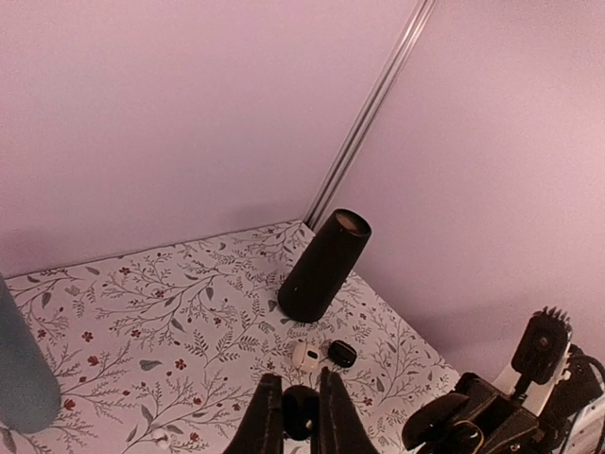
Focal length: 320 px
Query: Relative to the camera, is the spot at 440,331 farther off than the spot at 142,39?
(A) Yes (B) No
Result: (A)
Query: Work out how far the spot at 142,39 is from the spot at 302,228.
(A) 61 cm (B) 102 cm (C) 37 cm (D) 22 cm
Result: (A)
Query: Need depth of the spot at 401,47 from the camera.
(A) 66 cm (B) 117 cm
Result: (A)
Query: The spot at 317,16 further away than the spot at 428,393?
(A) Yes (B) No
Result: (B)
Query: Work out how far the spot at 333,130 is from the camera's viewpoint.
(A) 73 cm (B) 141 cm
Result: (A)
